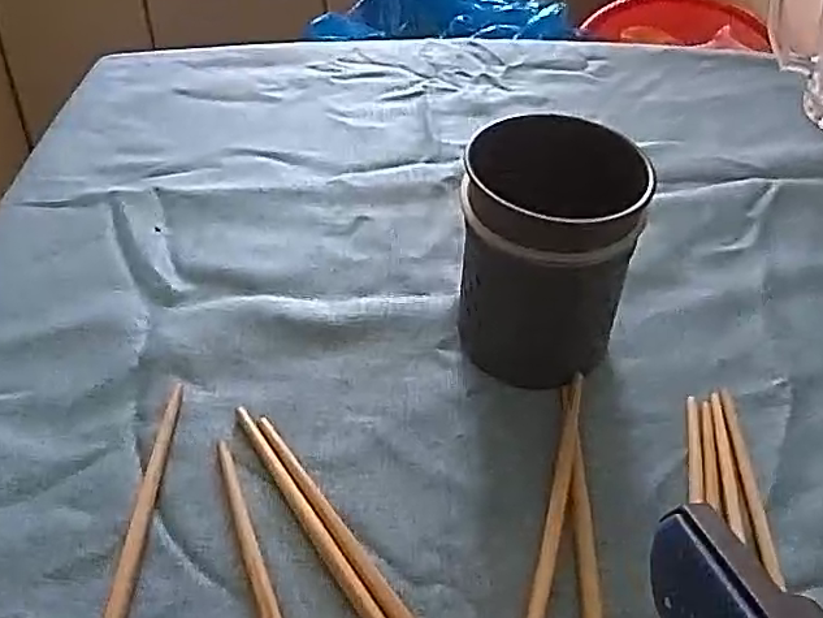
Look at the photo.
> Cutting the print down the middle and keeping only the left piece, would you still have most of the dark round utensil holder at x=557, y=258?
No
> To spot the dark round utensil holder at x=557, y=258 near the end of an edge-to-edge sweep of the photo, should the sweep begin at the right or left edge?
Left
